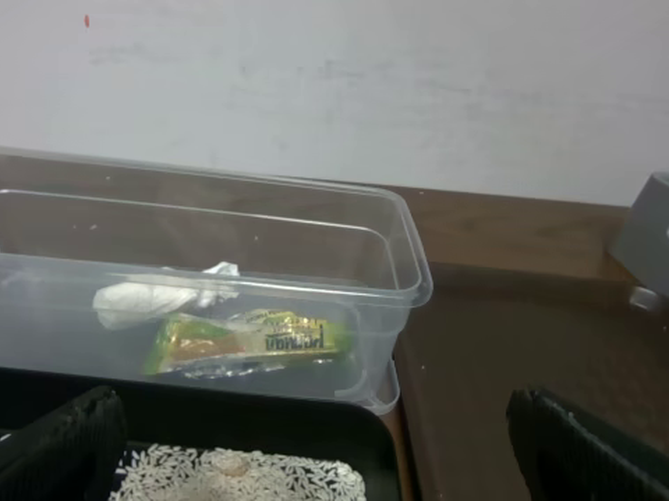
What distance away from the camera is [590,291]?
45.5 cm

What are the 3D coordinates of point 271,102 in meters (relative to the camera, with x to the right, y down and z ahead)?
(-0.078, -0.182, 0.551)

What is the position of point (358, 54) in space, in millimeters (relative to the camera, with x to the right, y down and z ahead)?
(28, -232, 536)

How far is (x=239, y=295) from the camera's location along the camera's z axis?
239mm

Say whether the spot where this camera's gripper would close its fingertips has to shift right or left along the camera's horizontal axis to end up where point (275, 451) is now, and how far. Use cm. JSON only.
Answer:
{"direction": "left", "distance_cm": 2.9}

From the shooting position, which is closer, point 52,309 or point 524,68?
point 52,309

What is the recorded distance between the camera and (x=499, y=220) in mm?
579

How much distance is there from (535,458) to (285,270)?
0.313m

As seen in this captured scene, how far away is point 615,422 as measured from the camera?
0.319 metres

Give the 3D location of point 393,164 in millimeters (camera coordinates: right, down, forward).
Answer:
(78, -115, 610)

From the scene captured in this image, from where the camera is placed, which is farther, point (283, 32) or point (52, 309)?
point (283, 32)

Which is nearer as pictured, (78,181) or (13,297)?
(13,297)

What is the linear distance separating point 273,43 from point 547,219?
0.410 meters

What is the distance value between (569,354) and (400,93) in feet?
1.163

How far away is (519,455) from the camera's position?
0.295 ft

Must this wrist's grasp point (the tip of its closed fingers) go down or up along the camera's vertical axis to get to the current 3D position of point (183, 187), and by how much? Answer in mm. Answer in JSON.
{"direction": "up", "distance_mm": 82}

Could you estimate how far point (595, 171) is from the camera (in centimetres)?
64.8

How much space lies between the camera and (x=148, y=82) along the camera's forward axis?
52.5cm

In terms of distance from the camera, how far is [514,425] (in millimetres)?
92

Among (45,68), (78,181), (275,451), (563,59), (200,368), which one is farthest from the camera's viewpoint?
(563,59)

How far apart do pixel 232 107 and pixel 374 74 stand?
0.178m

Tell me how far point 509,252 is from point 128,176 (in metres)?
0.396

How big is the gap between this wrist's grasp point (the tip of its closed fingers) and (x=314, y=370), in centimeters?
19.6

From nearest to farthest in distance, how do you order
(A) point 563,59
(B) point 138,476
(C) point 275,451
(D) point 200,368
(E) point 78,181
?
(B) point 138,476 → (C) point 275,451 → (D) point 200,368 → (E) point 78,181 → (A) point 563,59

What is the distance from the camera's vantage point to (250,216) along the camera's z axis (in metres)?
0.351

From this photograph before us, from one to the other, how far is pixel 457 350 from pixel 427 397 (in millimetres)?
61

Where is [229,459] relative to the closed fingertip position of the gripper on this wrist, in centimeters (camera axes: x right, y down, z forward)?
(-5.4, 8.3, 15.3)
